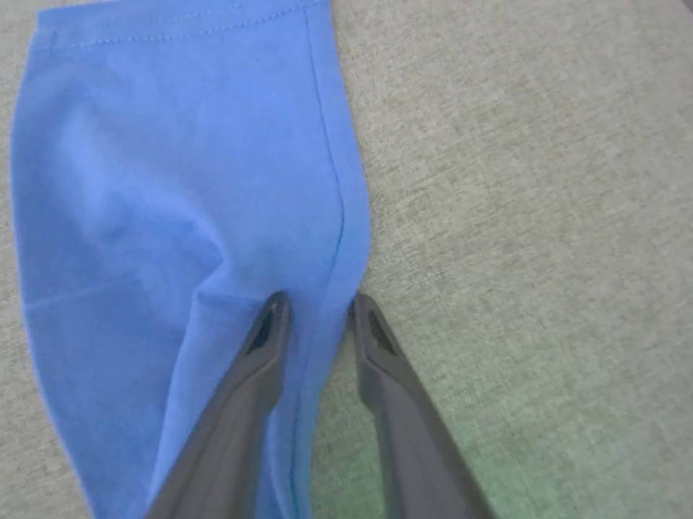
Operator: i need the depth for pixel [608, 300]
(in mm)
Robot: 115
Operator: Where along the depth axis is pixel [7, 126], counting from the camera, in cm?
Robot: 12.6
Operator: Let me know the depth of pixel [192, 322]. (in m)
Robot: 0.099
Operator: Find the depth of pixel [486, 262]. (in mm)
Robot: 116
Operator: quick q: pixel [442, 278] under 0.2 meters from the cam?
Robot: yes
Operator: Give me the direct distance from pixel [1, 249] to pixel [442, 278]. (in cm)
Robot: 15.1
